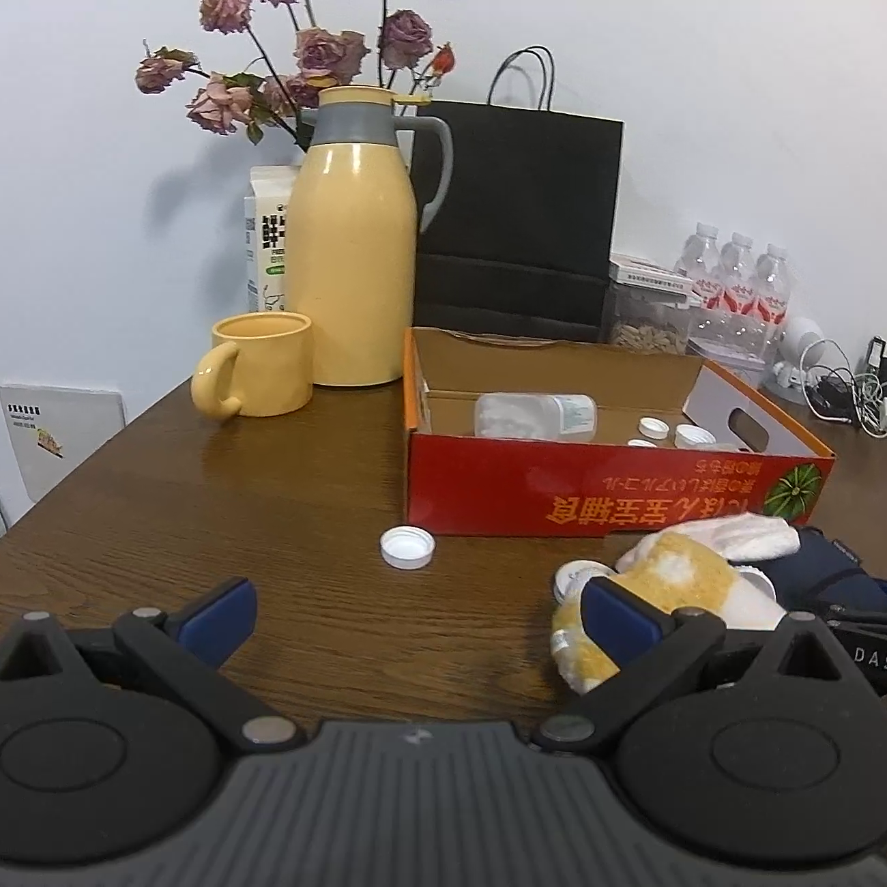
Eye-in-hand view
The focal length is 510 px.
Question: If a lamp at the camera lit two equally pale objects, which would get less light, the yellow jug or the white cap near (406, 546)?
Answer: The yellow jug.

Question: Would a stick that only spans the distance from the camera to the white cap near (406, 546) be long enough to touch the yellow jug from the camera?
Answer: No.

Question: To fill a windowsill from end to end, which would you need a smaller number of, the white cap near (406, 546) or the yellow jug?
Answer: The yellow jug.

Question: Two boxes are each made to snugly fit one item, the yellow jug or the white cap near (406, 546). Which box is made for the white cap near (406, 546), the smaller box or the bigger box?
Answer: The smaller box.

Question: Sweeping a ruler's edge bottom-to-top across the picture, which object does it meet first, the yellow jug or the white cap near (406, 546)?
Answer: The white cap.

